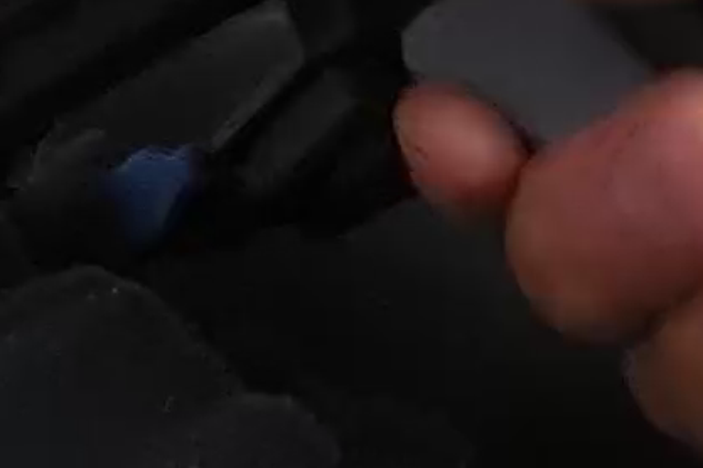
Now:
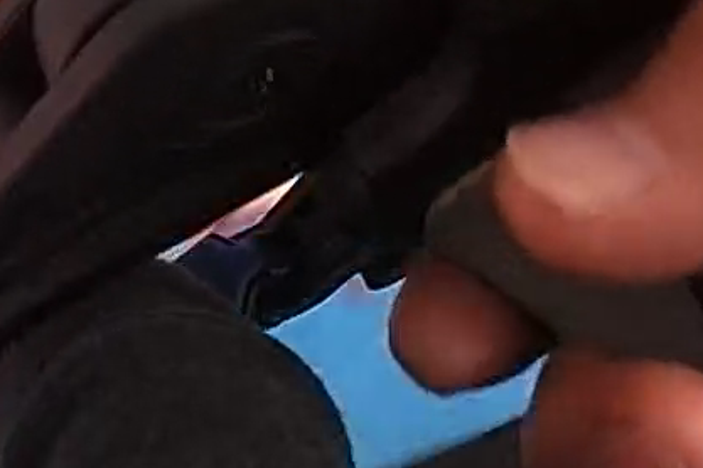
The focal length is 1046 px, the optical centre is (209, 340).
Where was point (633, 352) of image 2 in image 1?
moved
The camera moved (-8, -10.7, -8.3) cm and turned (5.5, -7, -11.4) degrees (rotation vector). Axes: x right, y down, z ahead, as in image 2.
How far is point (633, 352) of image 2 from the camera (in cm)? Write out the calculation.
In image 1: it moved, so can't triangulate
Depth ≈ 9.9 cm
